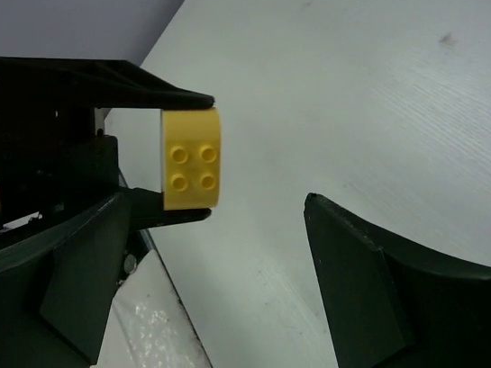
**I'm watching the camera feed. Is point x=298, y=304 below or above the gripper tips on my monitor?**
Below.

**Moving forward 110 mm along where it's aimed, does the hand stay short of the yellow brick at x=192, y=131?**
Nope.

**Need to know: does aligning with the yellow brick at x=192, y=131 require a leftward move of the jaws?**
Yep.

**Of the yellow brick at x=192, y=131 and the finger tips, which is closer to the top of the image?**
The yellow brick at x=192, y=131.

